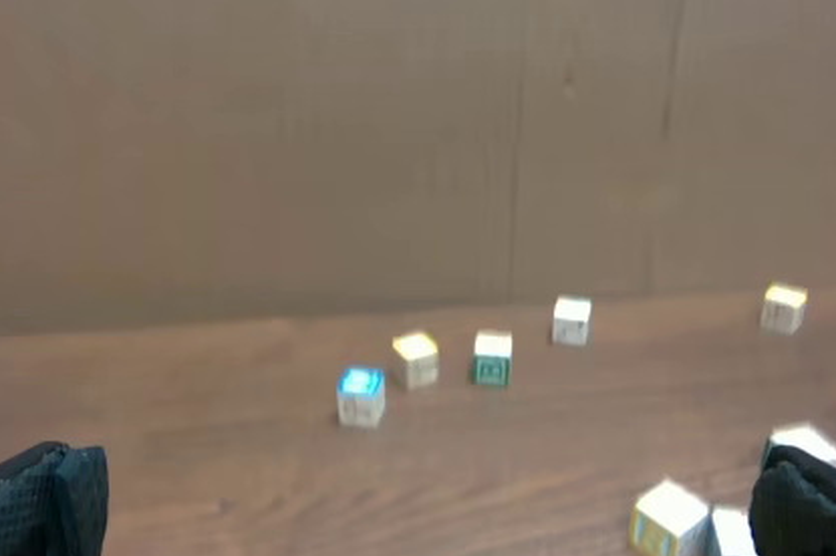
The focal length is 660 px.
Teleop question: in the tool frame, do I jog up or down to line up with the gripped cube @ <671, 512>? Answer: Down.
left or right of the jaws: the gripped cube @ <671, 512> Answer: Right.
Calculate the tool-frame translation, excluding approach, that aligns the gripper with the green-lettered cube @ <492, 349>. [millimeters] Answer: 73 mm right; 237 mm down.
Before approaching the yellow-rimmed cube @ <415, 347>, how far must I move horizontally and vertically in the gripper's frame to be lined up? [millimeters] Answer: 10 mm right; 238 mm down.
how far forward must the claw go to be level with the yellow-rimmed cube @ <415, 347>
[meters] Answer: Approx. 0.379 m.
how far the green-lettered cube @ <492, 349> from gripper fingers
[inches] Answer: Approx. 17.7 in.
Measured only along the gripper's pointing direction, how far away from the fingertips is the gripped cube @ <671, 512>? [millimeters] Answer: Approx. 196 mm.
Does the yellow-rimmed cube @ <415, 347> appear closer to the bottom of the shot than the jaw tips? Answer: No.
